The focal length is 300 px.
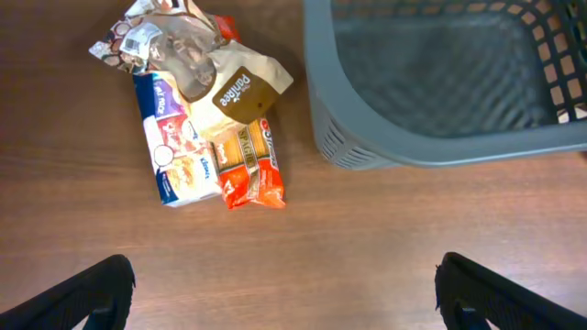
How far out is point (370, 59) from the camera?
0.447 meters

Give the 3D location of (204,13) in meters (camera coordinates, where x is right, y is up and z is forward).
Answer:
(-0.126, 0.211, 0.408)

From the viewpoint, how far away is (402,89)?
1.454ft

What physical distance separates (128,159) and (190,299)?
21.2 centimetres

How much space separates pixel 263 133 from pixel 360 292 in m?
0.257

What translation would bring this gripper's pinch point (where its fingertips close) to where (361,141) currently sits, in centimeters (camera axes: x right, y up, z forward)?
(4.1, 4.8, 8.2)

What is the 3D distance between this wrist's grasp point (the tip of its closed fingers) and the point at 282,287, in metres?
0.335

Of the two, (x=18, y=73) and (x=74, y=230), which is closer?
(x=74, y=230)

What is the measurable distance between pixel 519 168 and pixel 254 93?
422 mm

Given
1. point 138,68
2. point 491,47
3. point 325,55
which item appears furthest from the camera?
point 491,47

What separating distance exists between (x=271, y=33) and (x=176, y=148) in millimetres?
245

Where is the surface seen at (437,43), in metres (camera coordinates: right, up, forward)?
(0.223, 0.191, 0.462)

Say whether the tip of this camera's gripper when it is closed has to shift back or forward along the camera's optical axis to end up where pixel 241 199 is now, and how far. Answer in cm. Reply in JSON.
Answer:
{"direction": "forward", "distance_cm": 28.3}

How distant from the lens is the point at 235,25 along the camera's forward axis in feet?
1.563

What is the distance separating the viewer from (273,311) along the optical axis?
1.301ft

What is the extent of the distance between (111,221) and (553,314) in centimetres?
46.2

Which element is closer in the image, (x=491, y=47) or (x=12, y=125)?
(x=12, y=125)

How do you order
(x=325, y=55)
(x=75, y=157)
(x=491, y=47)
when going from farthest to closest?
(x=491, y=47) → (x=75, y=157) → (x=325, y=55)

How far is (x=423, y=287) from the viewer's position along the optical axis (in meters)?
0.416

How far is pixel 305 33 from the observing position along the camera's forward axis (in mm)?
193

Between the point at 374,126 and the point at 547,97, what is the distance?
45.1 cm

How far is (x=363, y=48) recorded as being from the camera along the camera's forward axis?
1.474ft

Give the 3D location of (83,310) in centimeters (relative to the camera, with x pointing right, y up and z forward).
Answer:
(-5.1, -3.5, 7.2)

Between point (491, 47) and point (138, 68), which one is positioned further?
point (491, 47)

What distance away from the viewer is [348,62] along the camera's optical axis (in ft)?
1.456

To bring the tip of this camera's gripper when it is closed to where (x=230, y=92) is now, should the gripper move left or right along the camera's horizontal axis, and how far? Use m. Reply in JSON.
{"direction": "left", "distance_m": 0.082}

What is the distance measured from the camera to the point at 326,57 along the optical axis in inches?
7.31
